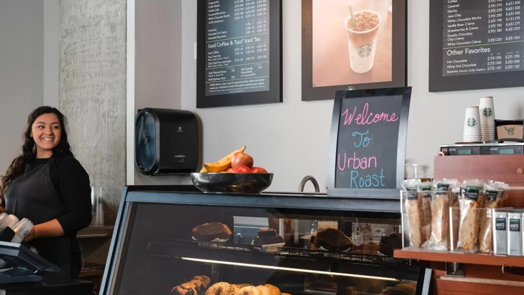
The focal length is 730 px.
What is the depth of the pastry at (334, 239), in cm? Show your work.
Endpoints: (313, 235), (351, 246)
Real size ~ 12.0 cm
Size in pixels = sqrt((351 - 313)**2 + (246 - 235)**2) = 40 px
Distance = focal length * real size / size in pixels = 730 * 12.0 / 40 = 219.0 cm
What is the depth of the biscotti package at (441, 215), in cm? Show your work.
Endpoints: (446, 179), (440, 251)
Real size ~ 17.0 cm
Size in pixels = sqrt((446 - 440)**2 + (251 - 179)**2) = 72 px
Distance = focal length * real size / size in pixels = 730 * 17.0 / 72 = 172.4 cm
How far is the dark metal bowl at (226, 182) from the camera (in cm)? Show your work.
Endpoints: (192, 181), (271, 183)
Real size ~ 25.5 cm
Size in pixels = sqrt((271 - 192)**2 + (183 - 181)**2) = 79 px
Distance = focal length * real size / size in pixels = 730 * 25.5 / 79 = 235.6 cm
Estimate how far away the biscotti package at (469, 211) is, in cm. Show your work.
Endpoints: (474, 179), (464, 252)
Real size ~ 16.9 cm
Size in pixels = sqrt((474 - 464)**2 + (252 - 179)**2) = 74 px
Distance = focal length * real size / size in pixels = 730 * 16.9 / 74 = 166.7 cm
